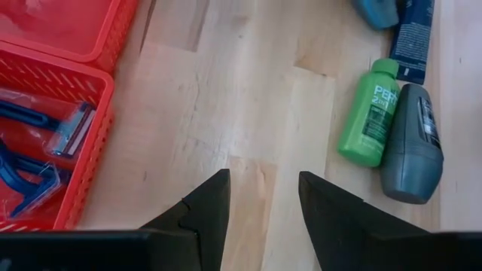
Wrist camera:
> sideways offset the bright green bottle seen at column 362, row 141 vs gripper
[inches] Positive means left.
-3.4
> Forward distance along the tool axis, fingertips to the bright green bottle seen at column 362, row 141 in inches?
3.5
